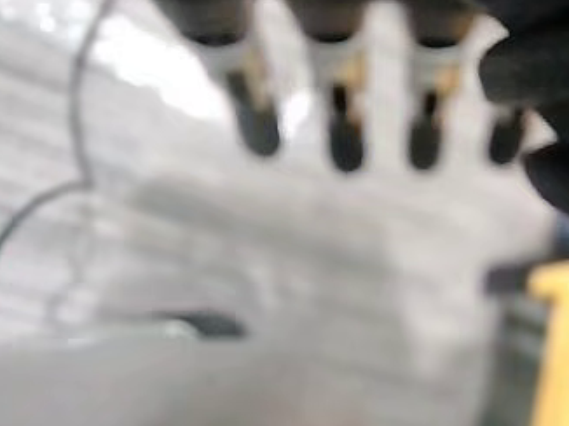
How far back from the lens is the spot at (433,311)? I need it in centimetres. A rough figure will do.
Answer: Around 66 centimeters.
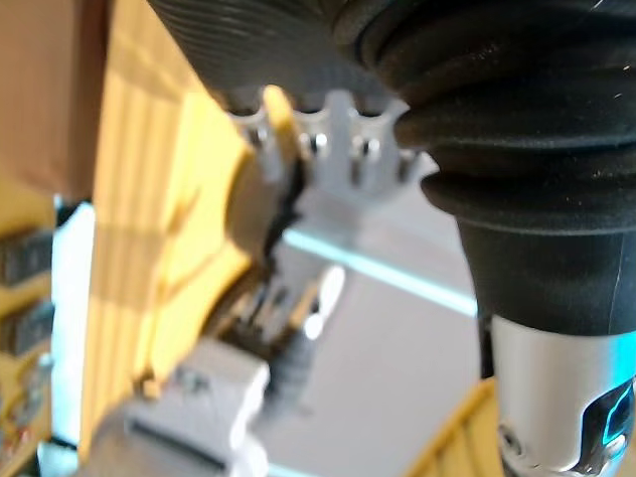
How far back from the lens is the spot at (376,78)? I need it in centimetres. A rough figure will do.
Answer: Around 8 centimeters.
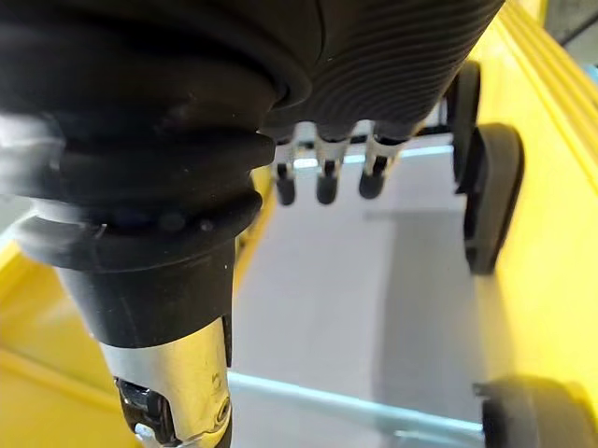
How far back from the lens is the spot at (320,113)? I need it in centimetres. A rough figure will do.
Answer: Around 10 centimeters.
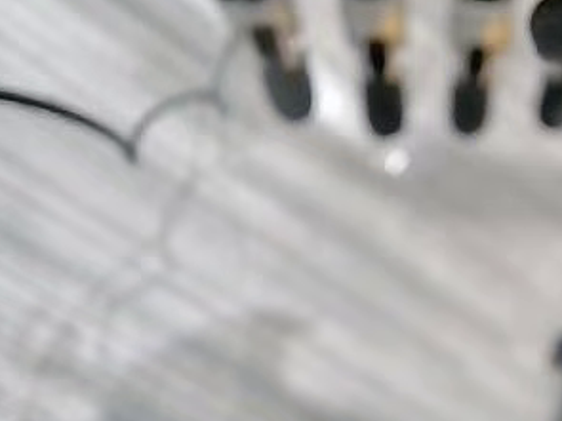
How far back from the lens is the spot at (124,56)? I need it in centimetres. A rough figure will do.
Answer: Around 64 centimeters.
